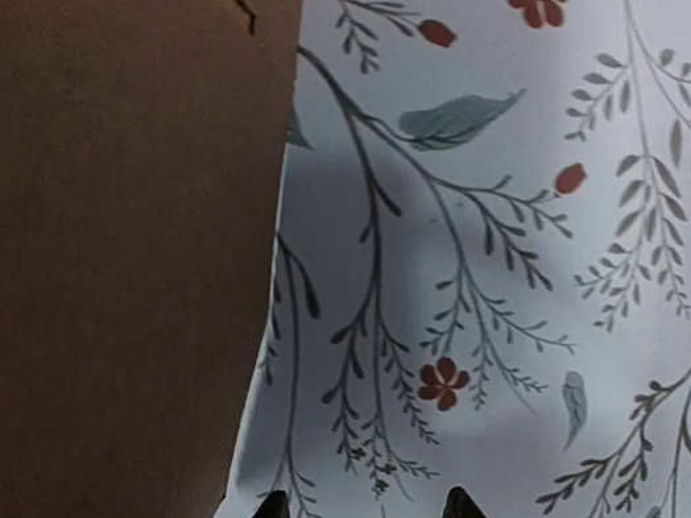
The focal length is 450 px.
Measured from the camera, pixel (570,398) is 11 centimetres away.
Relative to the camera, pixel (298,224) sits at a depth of 11 centimetres.
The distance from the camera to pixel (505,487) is 12 centimetres.
